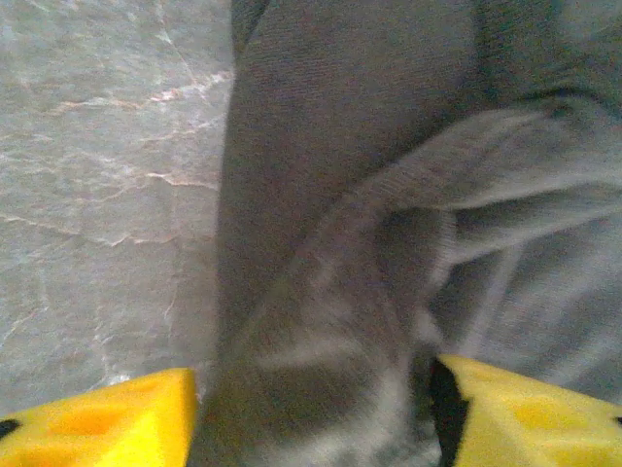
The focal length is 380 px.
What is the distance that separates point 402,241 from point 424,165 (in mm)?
24

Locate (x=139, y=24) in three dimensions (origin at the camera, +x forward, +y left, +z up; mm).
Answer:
(114, 50, 63)

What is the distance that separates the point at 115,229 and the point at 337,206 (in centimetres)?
7.1

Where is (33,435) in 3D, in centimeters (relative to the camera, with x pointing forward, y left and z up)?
(6.2, 4.5, -3.3)

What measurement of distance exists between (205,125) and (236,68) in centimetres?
2.0

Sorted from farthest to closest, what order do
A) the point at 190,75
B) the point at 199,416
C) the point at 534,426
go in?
1. the point at 190,75
2. the point at 199,416
3. the point at 534,426

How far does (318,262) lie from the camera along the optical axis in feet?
0.360

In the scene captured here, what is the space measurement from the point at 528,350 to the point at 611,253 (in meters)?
0.046

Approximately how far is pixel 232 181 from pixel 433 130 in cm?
6.9

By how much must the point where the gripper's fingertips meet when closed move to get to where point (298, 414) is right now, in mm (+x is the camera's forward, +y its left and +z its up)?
(-2, 3, -9)

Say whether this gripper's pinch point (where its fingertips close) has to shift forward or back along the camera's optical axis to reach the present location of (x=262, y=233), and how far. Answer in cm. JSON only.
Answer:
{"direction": "forward", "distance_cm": 3.0}

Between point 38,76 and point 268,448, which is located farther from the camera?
point 38,76

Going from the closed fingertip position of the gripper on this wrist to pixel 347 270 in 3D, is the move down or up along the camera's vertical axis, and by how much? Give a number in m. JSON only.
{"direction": "up", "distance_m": 0.024}

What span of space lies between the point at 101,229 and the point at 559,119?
0.496ft

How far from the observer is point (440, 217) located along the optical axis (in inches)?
4.53

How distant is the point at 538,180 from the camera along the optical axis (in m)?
0.115

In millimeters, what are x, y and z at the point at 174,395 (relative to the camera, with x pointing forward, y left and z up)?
(81, 28, -34)

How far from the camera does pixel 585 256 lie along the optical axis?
0.440ft

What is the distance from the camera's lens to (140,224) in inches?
4.80

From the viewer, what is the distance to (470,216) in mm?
119

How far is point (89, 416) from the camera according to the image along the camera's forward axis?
0.072 meters

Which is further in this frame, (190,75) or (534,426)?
(190,75)

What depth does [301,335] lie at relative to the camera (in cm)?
10.1

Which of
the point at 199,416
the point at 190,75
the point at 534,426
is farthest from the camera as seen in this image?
the point at 190,75

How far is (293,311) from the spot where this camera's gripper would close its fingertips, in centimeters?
1.8

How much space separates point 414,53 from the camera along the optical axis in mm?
123
